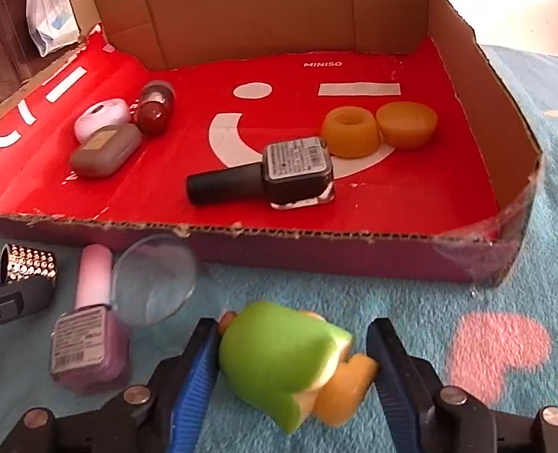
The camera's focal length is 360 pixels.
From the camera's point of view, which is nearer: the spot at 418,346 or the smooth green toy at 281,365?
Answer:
The smooth green toy at 281,365
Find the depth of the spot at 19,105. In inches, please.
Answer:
9.9 inches
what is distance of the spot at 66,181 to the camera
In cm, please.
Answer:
24.4 centimeters
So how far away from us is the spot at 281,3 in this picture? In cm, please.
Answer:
29.5 centimeters
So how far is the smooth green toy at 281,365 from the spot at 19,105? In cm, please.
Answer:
32.5 centimeters
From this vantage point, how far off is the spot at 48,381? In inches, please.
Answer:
5.4 inches
